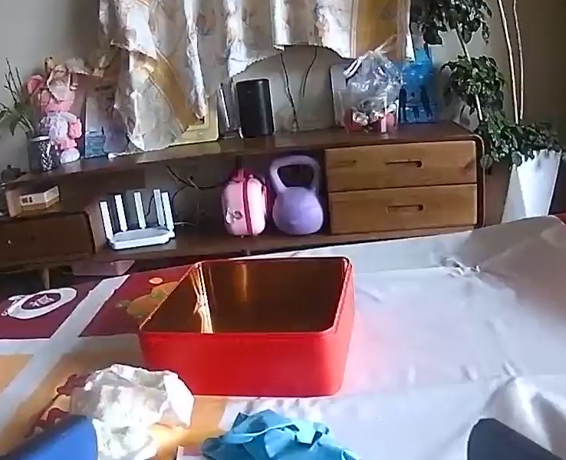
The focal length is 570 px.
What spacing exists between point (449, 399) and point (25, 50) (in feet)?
7.299

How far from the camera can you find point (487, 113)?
188.0 cm

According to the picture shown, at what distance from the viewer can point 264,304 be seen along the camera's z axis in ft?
2.128

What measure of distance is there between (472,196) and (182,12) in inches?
46.74

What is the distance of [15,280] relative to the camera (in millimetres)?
2168

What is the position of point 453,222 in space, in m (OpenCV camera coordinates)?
(0.568, -0.031, 1.854)

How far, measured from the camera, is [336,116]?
6.919 ft

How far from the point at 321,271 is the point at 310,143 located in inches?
50.05

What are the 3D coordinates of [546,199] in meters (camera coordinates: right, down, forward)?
(0.918, -0.122, 1.852)

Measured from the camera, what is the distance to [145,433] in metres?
0.350

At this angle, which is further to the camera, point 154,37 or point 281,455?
point 154,37

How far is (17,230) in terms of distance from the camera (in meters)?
1.968

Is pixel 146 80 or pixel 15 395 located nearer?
pixel 15 395

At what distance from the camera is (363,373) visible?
501mm

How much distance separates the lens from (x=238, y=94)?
204.9 centimetres

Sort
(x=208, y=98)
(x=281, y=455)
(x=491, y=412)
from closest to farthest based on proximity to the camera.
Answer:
(x=281, y=455), (x=491, y=412), (x=208, y=98)

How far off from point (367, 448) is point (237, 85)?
1794mm

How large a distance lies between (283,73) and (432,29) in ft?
1.948

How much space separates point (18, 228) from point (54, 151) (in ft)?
1.083

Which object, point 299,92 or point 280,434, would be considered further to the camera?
point 299,92

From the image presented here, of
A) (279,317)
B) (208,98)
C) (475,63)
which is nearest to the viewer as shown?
(279,317)

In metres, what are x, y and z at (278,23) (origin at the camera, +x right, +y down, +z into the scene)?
(-0.015, -0.714, 1.885)

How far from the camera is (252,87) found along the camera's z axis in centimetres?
202.9
